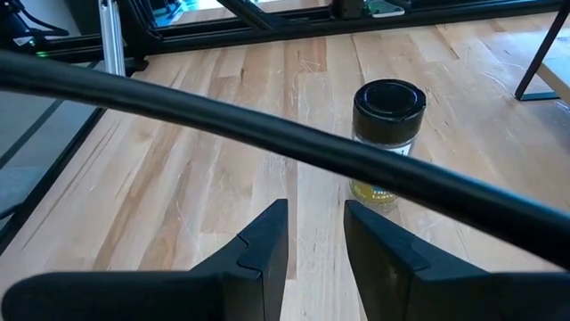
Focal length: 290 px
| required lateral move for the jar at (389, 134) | right |
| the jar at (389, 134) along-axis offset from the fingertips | 0.07 metres |
